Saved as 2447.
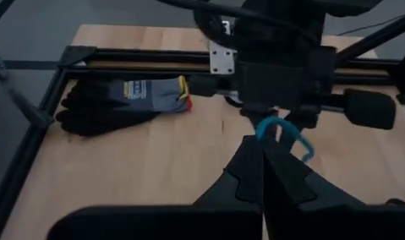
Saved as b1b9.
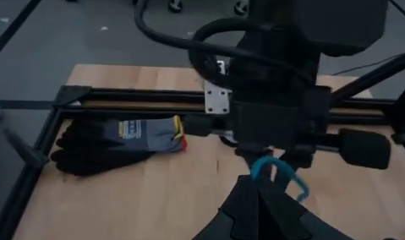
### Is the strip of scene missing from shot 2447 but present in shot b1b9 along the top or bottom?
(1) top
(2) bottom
(1) top

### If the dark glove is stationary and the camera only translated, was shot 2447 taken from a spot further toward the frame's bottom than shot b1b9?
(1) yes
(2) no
(1) yes

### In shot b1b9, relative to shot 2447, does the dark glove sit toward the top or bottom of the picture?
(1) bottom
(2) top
(1) bottom

